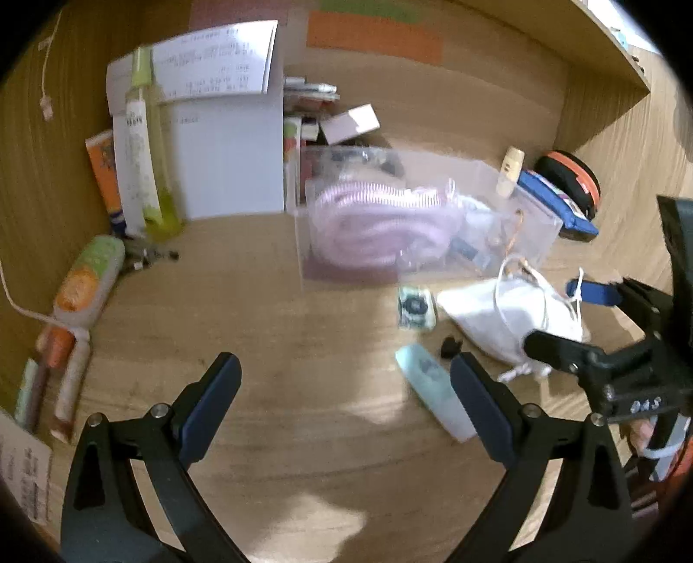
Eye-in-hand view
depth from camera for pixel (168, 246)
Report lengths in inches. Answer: 9in
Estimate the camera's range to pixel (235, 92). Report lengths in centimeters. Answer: 17cm
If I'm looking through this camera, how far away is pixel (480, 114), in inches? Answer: 14in
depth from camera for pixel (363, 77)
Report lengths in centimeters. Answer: 30cm
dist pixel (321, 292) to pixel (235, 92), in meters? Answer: 0.19m
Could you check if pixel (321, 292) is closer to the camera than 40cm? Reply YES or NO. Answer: YES
